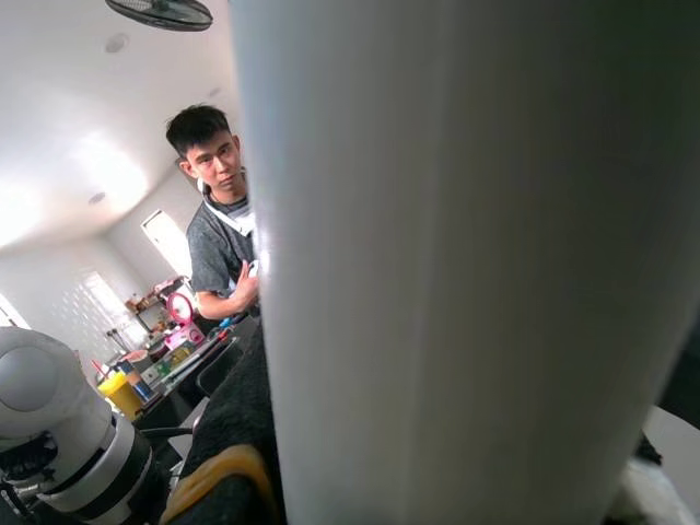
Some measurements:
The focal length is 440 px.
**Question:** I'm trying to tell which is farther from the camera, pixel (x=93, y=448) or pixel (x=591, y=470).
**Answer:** Pixel (x=93, y=448)

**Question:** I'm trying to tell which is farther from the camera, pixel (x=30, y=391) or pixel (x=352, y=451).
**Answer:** Pixel (x=30, y=391)

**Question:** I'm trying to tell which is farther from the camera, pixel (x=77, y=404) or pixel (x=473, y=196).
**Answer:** Pixel (x=77, y=404)

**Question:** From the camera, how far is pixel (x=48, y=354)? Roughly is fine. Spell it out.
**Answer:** Two hundred thirty-five millimetres

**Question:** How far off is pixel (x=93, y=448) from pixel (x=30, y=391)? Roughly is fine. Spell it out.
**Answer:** Fifty-seven millimetres

